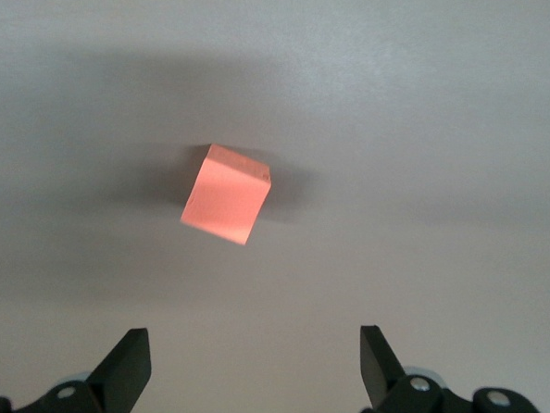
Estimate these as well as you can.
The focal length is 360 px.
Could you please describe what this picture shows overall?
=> A single block with a reddish-orange tint rests at an angle on a plain, pale grey surface, with soft shadows around it. The two dark fingers of a gripper reach in from the bottom left and bottom right corners, and nothing is held between them.
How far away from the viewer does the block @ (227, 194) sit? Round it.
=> 30 cm.
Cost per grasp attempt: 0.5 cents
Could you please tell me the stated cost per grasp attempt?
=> 0.5 cents
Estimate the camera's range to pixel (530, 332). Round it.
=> 44 cm.
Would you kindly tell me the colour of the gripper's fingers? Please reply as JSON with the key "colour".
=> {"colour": "black"}
